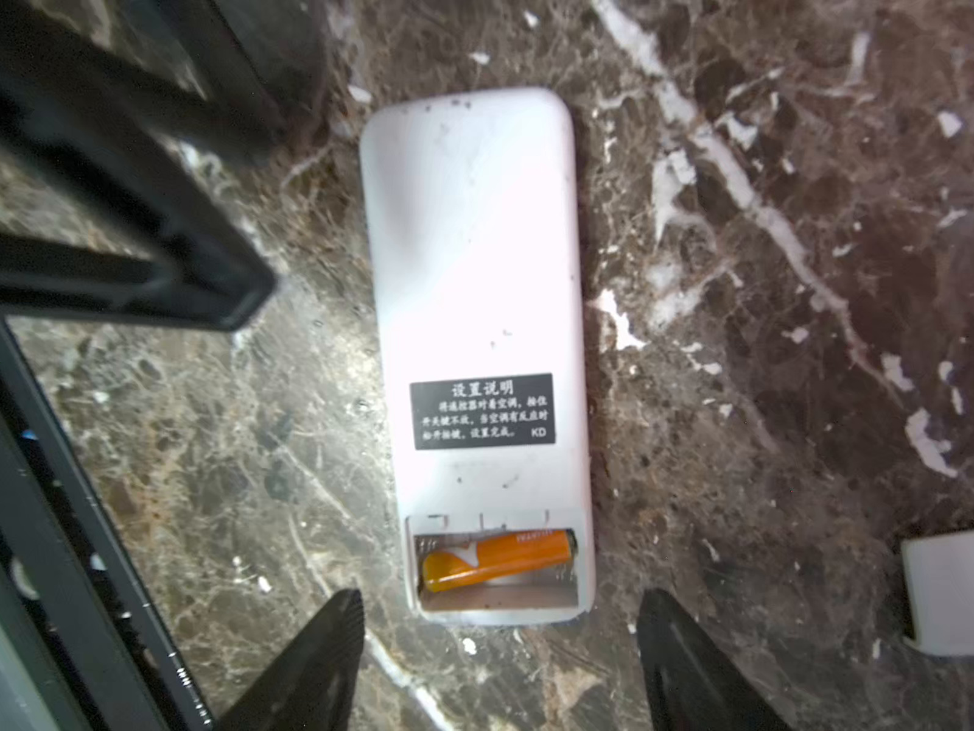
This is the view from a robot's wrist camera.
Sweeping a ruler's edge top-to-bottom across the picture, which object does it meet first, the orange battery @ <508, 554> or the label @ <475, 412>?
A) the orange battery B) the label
B)
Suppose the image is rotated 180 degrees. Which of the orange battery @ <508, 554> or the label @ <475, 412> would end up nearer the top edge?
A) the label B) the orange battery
B)
